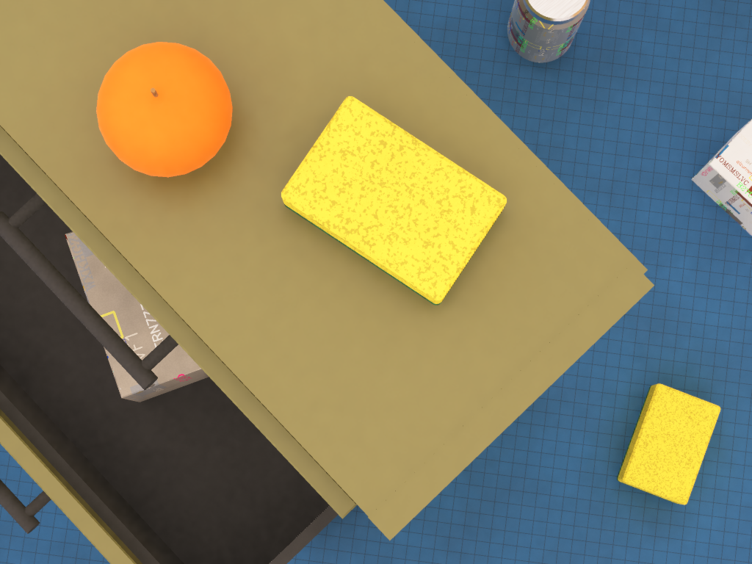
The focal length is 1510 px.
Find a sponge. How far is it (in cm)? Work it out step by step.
Location: (393, 200)
Edges: (313, 147), (473, 253)
Size in pixels = √((473 - 313)² + (253 - 147)²) = 192 px
Physical size ≈ 10.4 cm
Distance = focal length × physical size / size in pixels = 1510 × 10.4 / 192 = 81.8 cm
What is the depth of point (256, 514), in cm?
105.7
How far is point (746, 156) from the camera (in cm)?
139.7
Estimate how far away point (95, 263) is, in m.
0.999
